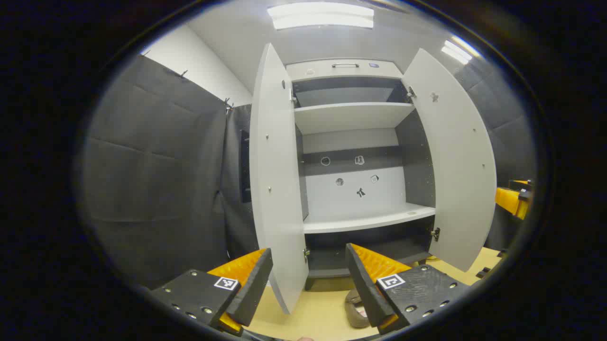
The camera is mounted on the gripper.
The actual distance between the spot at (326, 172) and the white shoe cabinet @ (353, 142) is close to twenty-two centimetres.
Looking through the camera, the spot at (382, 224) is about thirty-nine centimetres away.
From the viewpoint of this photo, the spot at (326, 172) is sixty-nine centimetres away.
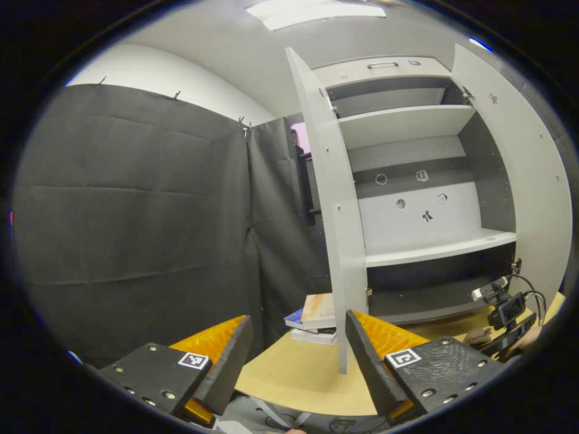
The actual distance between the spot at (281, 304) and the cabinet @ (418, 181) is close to one hundred fifteen centimetres.
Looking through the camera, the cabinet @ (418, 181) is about sixty centimetres away.
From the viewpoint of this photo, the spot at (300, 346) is fifty-seven centimetres away.
